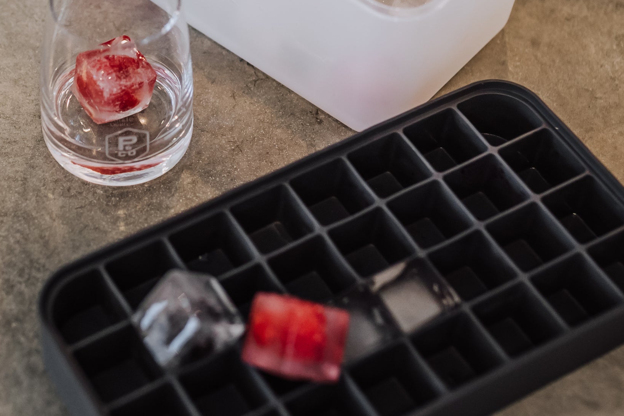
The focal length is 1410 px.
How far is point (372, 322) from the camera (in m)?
0.564
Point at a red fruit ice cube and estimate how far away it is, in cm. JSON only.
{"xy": [295, 338], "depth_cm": 54.1}
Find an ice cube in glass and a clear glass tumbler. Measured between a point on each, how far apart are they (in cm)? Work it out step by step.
Ice cube in glass: at (113, 80), depth ≈ 62.9 cm
Clear glass tumbler: at (91, 25), depth ≈ 67.4 cm
Difference in the image plane ≈ 3.0 cm
Depth difference = 67.4 - 62.9 = 4.5 cm
Total distance = √(difference in the image plane² + depth difference²) = √(3.0² + 4.5²) = 5.4 cm
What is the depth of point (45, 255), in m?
0.619
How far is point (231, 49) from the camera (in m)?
0.705
